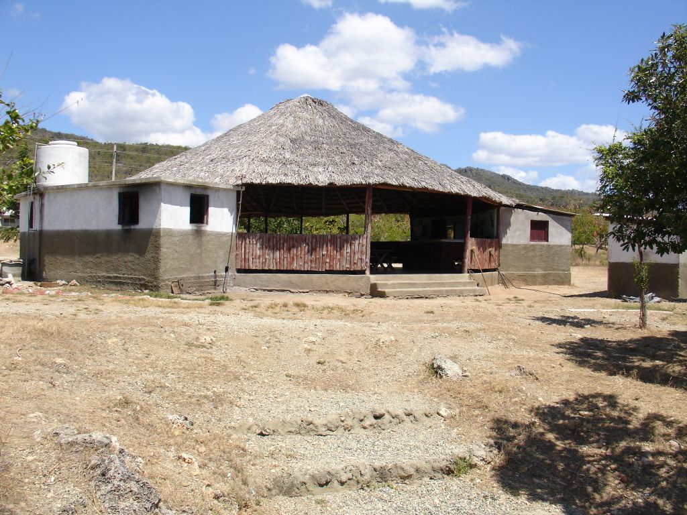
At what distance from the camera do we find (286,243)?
14664mm

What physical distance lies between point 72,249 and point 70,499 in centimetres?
1145

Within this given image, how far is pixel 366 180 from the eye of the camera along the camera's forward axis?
14258mm

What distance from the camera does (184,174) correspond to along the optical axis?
1480 centimetres

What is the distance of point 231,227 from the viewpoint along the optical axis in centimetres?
1419

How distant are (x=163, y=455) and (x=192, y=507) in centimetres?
69

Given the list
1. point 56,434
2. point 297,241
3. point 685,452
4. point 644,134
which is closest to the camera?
point 56,434

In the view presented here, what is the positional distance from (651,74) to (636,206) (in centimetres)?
161

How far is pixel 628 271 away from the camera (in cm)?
1639

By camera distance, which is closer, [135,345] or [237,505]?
[237,505]

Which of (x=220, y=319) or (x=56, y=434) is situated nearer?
(x=56, y=434)

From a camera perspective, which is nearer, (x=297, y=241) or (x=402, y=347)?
(x=402, y=347)

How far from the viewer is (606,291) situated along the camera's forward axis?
17.9m

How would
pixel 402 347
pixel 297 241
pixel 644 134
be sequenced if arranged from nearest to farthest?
pixel 644 134, pixel 402 347, pixel 297 241

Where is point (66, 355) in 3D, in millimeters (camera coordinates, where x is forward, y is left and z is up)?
(6539, 3188, -1132)

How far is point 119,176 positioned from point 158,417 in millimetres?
43823

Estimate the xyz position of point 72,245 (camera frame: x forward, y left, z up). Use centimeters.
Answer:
(1388, 664, 29)

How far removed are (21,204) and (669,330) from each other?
54.0 ft

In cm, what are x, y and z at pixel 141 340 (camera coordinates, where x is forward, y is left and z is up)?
(758, 270, -112)

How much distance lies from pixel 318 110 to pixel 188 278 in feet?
23.8

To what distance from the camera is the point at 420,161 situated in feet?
55.4

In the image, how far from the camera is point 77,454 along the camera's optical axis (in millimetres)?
4082

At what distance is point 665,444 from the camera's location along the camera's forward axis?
6160 millimetres
